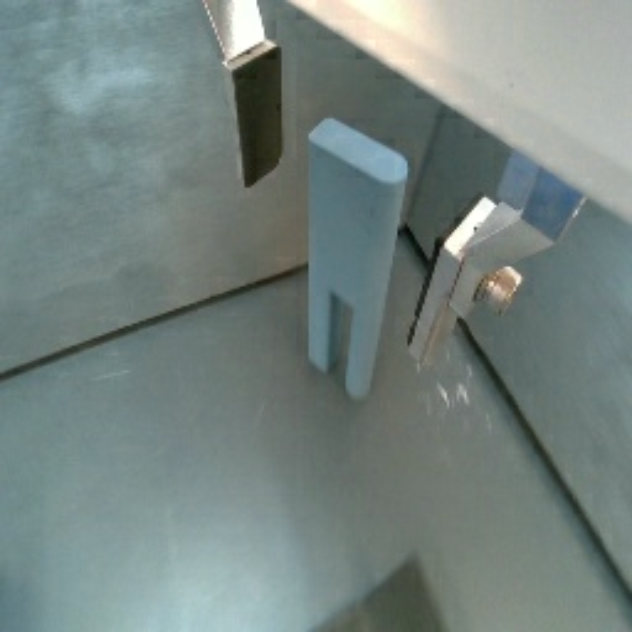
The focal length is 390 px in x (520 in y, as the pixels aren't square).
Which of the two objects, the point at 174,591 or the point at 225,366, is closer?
the point at 174,591

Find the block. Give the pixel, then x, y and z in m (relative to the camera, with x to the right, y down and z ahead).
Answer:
[354, 260], at (0.026, -0.025, 0.220)

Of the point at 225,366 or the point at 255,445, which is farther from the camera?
the point at 225,366

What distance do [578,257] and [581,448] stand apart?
0.098 metres

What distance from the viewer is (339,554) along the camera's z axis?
24.4cm

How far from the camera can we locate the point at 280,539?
0.248 metres

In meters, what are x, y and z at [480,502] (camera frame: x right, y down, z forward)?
(0.115, 0.093, 0.258)

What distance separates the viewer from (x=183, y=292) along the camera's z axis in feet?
1.079

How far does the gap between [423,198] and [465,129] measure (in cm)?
5.7

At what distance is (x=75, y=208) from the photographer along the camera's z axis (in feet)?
0.984

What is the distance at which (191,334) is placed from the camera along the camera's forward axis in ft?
1.069

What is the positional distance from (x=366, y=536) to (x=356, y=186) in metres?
0.165

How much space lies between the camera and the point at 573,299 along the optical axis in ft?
0.880

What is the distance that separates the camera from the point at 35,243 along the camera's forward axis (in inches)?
11.62

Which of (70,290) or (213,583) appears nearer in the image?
(213,583)

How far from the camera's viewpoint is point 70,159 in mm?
296

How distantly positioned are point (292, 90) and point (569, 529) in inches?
12.64

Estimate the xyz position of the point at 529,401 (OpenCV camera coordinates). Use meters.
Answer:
(0.159, 0.044, 0.275)
